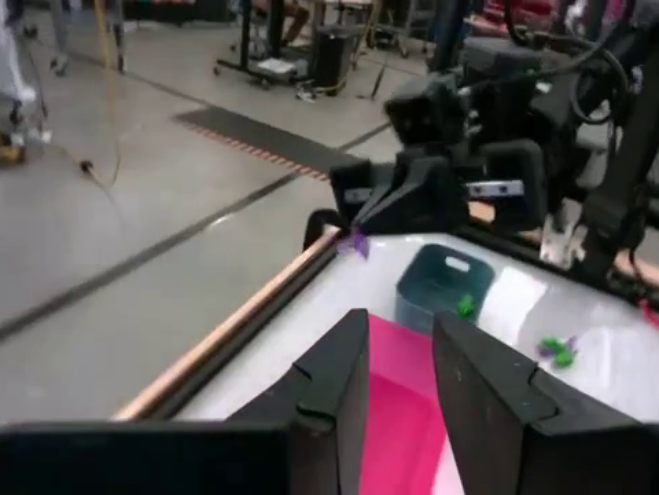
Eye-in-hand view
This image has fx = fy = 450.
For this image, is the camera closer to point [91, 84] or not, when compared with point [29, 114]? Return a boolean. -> False
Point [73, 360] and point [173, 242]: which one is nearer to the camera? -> Point [73, 360].
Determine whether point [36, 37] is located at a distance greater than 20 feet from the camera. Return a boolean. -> False
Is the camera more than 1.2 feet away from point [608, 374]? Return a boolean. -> True
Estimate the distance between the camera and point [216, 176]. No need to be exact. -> ~9 feet.
